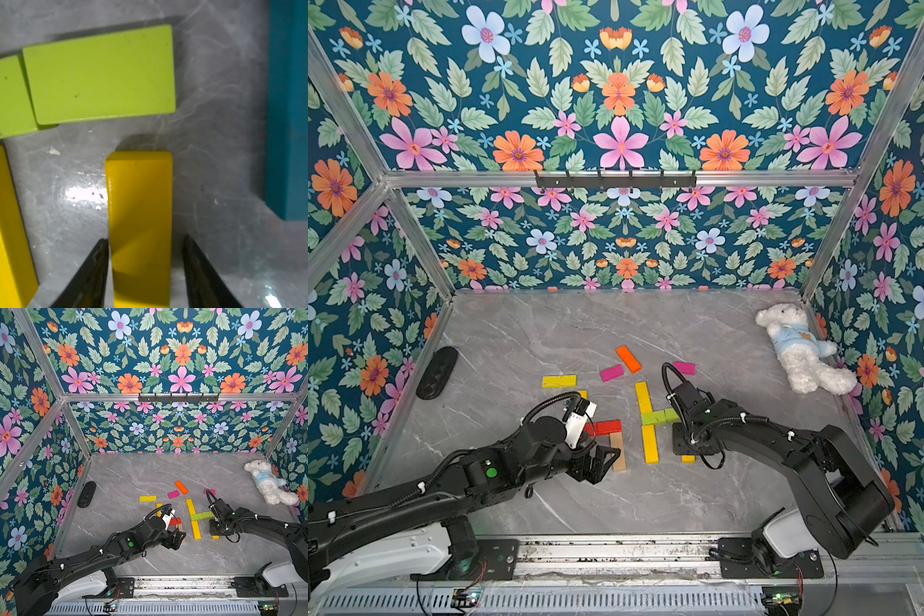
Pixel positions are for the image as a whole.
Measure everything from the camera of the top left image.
tool tip to the lime blocks seen at (73, 80), in tool frame
The move is 28 mm to the left, 80 mm up and 12 mm forward.
Q: how far are the fingertips from the yellow bar seen at (140, 191)?
approx 39 mm
